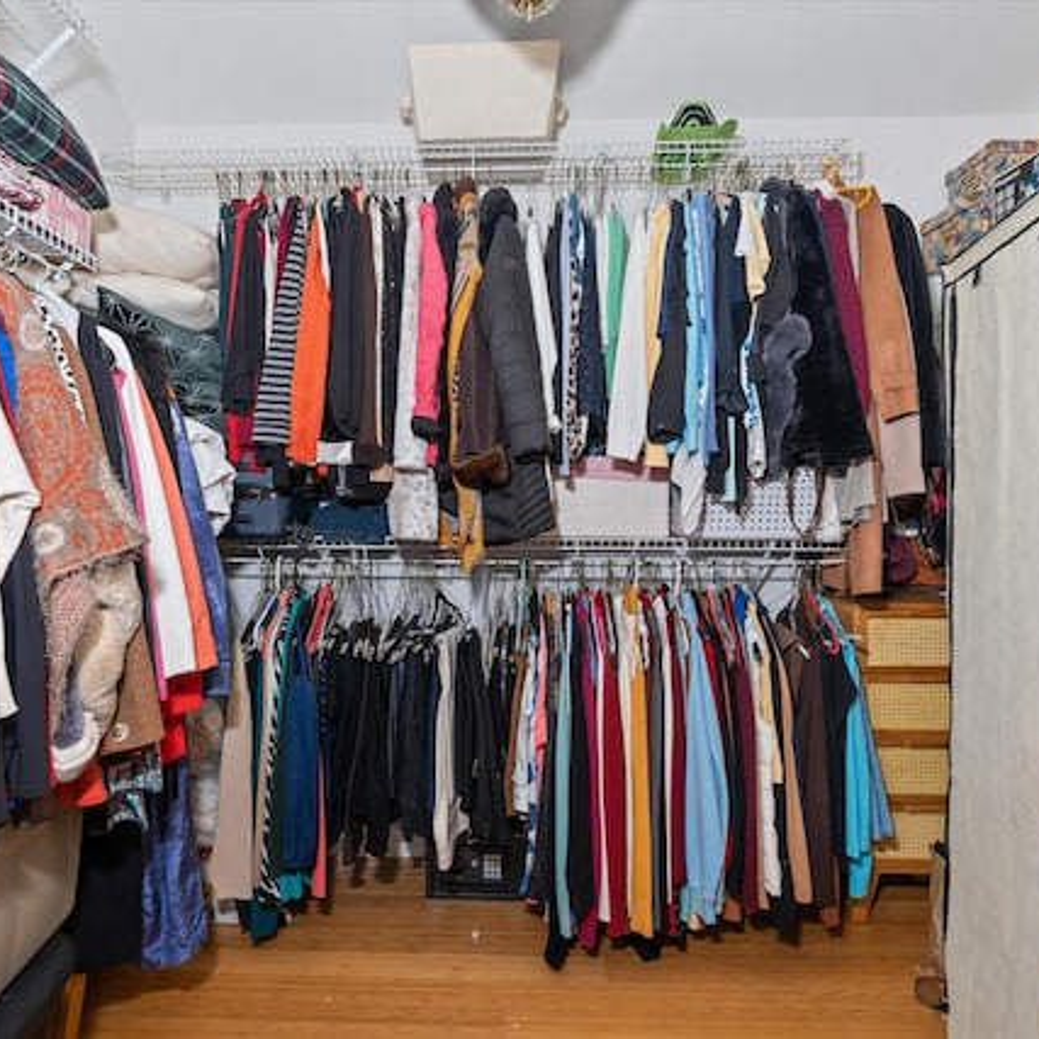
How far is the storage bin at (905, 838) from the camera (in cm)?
180.5
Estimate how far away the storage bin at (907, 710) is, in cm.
177.1
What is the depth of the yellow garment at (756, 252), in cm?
164.4
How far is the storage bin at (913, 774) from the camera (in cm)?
179.4
